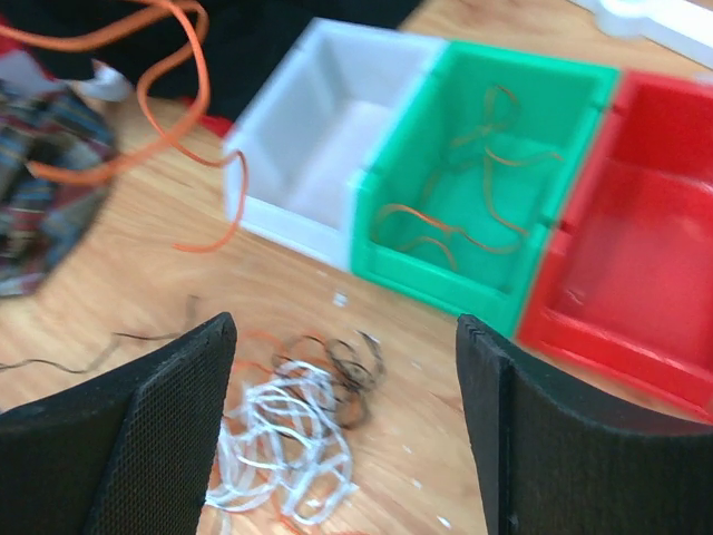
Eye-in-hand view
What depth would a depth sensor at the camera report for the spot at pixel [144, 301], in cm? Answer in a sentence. In camera coordinates, the spot at pixel [144, 301] has a depth of 41.8 centimeters.
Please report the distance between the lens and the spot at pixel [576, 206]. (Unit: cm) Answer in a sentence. The camera is separated from the spot at pixel [576, 206] by 26.4 centimeters.
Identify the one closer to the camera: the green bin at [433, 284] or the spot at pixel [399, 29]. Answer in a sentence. Of the green bin at [433, 284] and the spot at pixel [399, 29], the one in front from the camera's view is the green bin at [433, 284].
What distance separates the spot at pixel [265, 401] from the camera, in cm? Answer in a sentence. The spot at pixel [265, 401] sits 34.3 centimeters from the camera.
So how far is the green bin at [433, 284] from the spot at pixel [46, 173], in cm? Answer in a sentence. The direct distance between the green bin at [433, 284] and the spot at pixel [46, 173] works out to 37.4 centimeters.
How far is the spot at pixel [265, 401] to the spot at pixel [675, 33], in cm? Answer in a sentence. The real-world distance between the spot at pixel [265, 401] and the spot at pixel [675, 33] is approximately 42.9 centimeters.
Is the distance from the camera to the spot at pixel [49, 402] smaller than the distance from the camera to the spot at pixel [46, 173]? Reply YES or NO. YES
